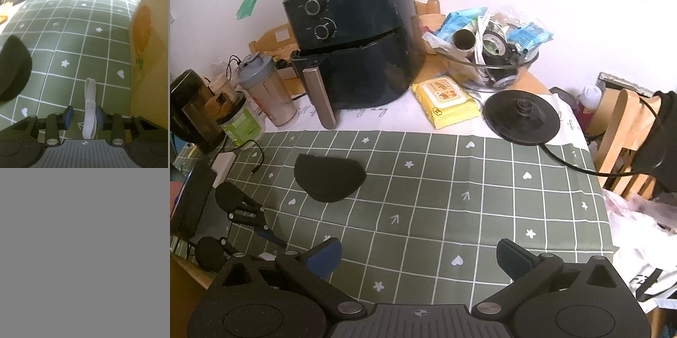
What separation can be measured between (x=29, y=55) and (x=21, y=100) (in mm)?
86

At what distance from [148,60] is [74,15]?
0.674 ft

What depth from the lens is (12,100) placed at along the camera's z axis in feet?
0.567

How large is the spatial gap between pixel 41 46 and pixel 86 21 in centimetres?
11.7

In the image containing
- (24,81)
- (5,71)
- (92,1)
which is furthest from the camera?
(92,1)

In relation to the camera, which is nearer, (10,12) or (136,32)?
(136,32)

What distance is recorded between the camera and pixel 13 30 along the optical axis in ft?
0.745

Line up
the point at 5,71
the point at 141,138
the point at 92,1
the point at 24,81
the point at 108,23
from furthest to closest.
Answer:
the point at 92,1 → the point at 108,23 → the point at 24,81 → the point at 5,71 → the point at 141,138

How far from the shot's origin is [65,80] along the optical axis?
0.603ft

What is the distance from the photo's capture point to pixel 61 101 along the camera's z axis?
17.4 cm

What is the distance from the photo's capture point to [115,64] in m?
0.193

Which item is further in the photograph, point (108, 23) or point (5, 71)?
point (108, 23)

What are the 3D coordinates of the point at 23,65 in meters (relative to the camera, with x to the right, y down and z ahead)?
(-0.101, -0.031, 0.167)

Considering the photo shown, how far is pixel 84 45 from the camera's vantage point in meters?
0.205

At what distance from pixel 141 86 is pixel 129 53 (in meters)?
0.089

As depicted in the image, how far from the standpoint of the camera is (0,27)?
0.774 ft

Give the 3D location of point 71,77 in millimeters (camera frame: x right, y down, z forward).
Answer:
(-20, -11, 185)

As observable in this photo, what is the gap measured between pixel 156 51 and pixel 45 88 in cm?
17.1

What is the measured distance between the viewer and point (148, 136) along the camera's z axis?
5.9 cm

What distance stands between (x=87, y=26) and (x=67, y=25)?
0.043m

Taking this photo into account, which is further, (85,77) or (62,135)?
(85,77)

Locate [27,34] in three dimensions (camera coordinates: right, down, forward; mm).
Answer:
(-133, -116, 218)

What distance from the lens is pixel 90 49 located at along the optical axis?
203 millimetres
